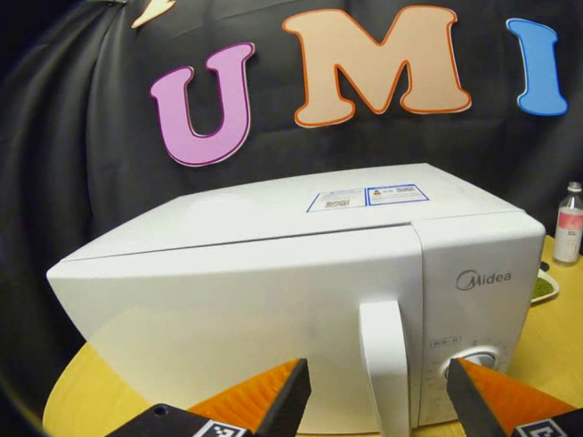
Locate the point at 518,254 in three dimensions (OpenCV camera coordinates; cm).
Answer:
(11.2, 1.9, 10.8)

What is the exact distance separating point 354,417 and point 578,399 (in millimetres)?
258

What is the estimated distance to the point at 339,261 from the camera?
132 mm

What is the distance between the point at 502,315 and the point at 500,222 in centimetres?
6.6

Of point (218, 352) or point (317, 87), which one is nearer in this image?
point (218, 352)

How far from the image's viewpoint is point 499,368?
136 millimetres

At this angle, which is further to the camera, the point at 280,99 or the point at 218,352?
the point at 280,99

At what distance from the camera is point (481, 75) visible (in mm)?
411

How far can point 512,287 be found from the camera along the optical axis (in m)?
0.115

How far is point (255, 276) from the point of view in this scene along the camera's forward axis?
0.474 ft

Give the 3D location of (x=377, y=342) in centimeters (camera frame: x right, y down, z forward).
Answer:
(3.8, 6.6, 11.8)

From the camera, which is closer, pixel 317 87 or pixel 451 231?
pixel 451 231

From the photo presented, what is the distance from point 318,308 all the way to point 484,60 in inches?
23.95

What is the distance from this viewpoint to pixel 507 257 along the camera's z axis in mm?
110

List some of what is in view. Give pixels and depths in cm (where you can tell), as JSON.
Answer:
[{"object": "white microwave", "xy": [272, 308], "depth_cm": 15.0}, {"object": "small clear bottle", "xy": [569, 223]}, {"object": "divided tray", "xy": [545, 286], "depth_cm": 31.2}]

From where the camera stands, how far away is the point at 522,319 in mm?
121

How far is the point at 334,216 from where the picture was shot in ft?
0.565

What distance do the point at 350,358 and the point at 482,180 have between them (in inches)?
20.58
